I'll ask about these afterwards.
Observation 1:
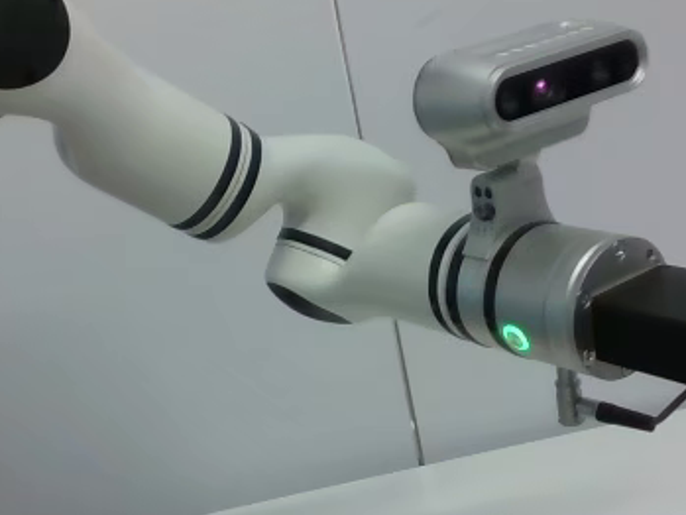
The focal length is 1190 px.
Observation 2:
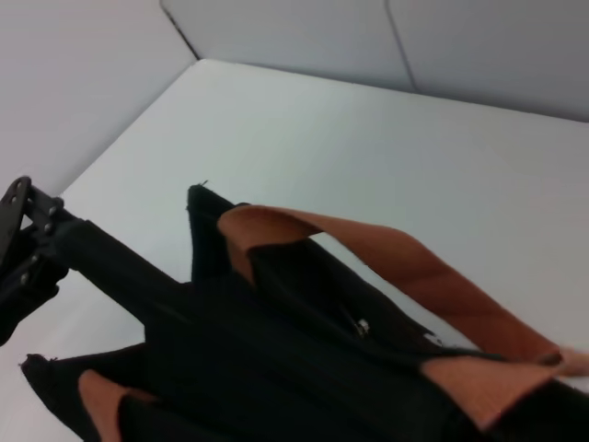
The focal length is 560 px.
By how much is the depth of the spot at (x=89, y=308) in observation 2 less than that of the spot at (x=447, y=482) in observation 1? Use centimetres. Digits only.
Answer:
24.4
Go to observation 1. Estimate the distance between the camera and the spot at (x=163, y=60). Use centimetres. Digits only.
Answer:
85.3
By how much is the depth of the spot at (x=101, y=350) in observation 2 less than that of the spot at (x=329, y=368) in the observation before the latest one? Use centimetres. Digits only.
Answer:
34.2
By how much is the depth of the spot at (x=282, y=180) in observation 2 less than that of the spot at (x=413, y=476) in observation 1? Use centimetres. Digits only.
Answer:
29.9
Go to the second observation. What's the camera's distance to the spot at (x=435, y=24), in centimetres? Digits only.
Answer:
47.1
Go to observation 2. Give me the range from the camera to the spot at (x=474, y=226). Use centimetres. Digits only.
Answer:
43.2
